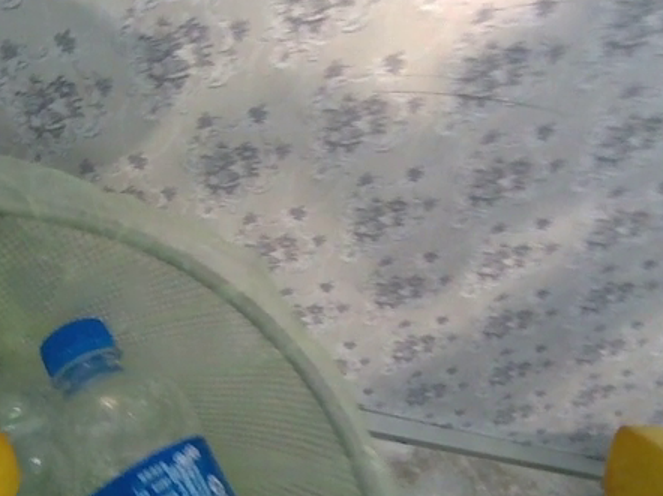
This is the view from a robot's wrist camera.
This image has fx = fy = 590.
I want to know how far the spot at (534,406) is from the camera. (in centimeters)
Looks like 65.4 centimeters.

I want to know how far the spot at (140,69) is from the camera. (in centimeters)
Looks like 33.3 centimeters.

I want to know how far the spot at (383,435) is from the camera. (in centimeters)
Looks like 60.7 centimeters.

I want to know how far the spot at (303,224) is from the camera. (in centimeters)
Looks like 43.1 centimeters.

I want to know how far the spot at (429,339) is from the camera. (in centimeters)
Looks like 54.8 centimeters.

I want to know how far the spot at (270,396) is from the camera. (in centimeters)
Looks like 24.3 centimeters.

